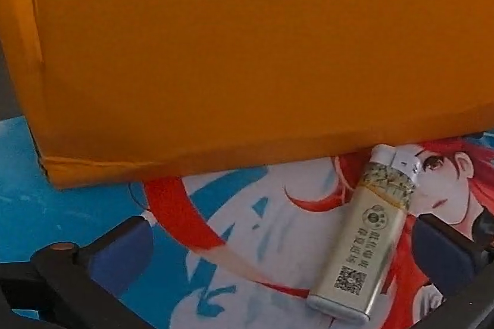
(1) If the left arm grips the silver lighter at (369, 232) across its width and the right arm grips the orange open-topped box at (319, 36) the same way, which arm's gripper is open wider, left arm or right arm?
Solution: Right arm
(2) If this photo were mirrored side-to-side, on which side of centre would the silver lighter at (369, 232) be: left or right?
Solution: Left
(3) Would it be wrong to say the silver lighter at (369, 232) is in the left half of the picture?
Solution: Yes
